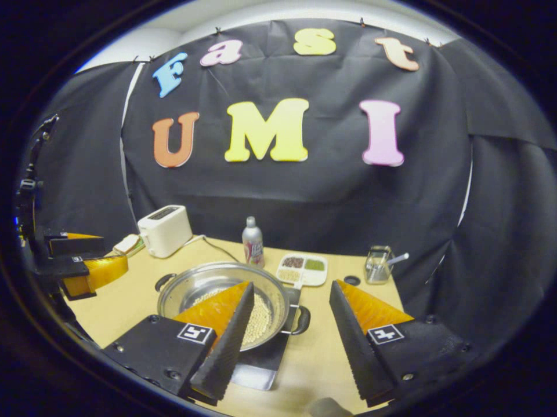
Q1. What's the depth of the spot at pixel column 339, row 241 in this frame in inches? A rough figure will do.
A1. 30 inches.

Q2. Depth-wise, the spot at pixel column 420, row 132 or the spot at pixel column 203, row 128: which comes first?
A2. The spot at pixel column 420, row 132.

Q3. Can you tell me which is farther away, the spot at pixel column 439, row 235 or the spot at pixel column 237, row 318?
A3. The spot at pixel column 439, row 235.

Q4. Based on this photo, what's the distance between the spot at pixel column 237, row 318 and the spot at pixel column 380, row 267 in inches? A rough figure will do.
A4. 19 inches.

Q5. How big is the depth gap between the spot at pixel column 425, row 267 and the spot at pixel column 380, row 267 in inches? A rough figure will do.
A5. 9 inches.

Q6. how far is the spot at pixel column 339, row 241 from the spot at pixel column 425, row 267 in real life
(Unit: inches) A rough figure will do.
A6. 20 inches.

